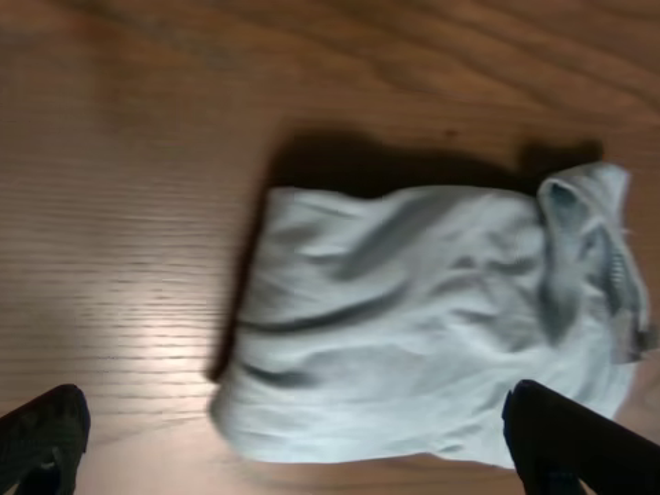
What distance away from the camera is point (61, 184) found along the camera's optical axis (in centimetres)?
17.9

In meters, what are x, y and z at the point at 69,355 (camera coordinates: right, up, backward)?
(-0.125, -0.052, -0.205)

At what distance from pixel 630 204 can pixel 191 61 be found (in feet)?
0.913

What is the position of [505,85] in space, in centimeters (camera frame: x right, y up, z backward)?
(8.9, 8.3, -23.5)

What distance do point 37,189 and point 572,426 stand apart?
0.198m

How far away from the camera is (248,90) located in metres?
0.192

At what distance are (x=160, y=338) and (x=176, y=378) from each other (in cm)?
2.6

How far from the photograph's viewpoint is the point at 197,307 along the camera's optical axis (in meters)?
0.219

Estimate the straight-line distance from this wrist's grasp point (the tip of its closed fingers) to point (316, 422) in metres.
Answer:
0.131

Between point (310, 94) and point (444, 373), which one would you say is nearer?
point (310, 94)

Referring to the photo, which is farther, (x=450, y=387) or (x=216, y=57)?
(x=450, y=387)

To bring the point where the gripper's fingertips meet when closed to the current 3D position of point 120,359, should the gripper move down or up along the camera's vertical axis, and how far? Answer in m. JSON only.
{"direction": "down", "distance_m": 0.022}

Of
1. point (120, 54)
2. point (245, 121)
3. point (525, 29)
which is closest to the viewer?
point (120, 54)

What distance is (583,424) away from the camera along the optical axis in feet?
0.249

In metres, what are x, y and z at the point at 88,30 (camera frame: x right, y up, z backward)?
(-0.093, 0.083, -0.164)

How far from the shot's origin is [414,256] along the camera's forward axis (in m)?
0.212

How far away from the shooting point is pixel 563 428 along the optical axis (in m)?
0.080

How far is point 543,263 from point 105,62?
22.5 centimetres

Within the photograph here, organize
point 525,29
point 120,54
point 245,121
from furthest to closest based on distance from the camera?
point 525,29 > point 245,121 > point 120,54

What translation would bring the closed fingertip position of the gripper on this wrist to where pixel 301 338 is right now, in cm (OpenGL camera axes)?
(-0.5, -0.8, -10.8)

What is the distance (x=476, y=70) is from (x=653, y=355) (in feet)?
0.932

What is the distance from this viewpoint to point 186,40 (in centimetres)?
17.7

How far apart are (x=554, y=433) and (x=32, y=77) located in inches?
7.89

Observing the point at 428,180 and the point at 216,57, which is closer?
the point at 216,57

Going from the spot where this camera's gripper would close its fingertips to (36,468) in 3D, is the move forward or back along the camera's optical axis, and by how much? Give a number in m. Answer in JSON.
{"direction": "back", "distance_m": 0.020}

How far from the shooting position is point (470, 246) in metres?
0.221

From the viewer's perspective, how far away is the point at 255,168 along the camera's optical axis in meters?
0.205
